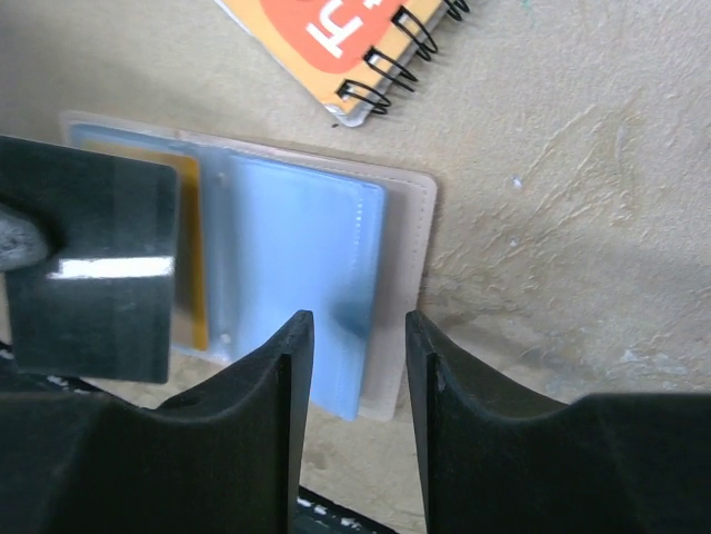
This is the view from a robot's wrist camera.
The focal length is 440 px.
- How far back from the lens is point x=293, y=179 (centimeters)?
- 15.1 centimeters
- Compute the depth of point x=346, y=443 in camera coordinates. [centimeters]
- 20.2 centimeters
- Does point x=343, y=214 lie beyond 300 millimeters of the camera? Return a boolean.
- false
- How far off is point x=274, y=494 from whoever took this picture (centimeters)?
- 8.3 centimeters
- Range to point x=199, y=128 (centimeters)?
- 16.5 centimeters
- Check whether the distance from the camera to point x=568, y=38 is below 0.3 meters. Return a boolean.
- true
